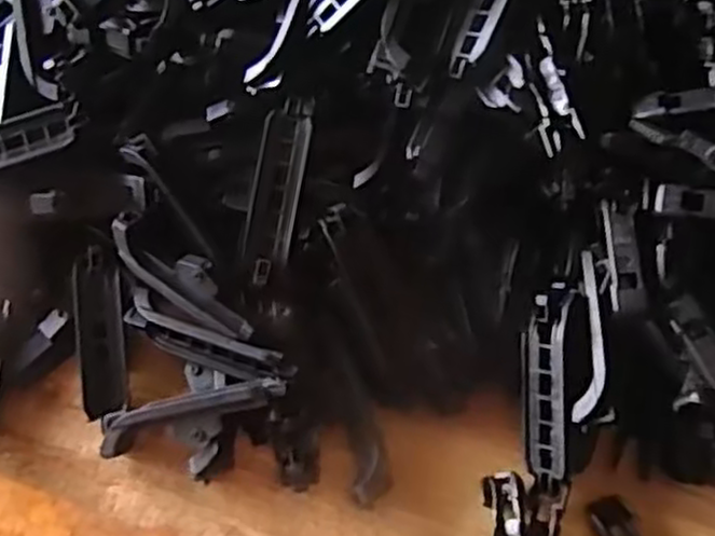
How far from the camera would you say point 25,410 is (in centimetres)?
31.2

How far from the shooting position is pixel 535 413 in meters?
0.317

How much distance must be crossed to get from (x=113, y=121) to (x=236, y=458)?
0.470ft

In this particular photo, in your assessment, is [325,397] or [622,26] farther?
[325,397]

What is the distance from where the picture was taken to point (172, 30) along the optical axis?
1.027 feet

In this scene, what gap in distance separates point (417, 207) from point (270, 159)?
6.3cm

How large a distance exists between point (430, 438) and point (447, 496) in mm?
22

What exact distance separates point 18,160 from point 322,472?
0.566ft

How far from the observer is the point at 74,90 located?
0.313 meters

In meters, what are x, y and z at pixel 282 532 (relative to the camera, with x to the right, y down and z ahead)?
(-0.029, 0.098, 0.308)

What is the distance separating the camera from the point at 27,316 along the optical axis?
314 mm

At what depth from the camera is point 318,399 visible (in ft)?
1.017

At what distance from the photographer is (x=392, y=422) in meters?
0.329

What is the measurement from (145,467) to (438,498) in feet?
0.373

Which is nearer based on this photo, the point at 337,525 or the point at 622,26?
the point at 622,26

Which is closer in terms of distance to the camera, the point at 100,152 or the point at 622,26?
the point at 622,26

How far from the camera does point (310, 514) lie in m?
0.313

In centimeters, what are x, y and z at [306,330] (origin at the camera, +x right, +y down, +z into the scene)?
(-2.1, 2.4, 31.4)

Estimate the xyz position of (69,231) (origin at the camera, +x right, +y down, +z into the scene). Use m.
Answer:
(-0.116, -0.015, 0.311)

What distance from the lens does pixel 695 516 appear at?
323 millimetres

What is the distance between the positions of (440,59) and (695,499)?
0.192 metres
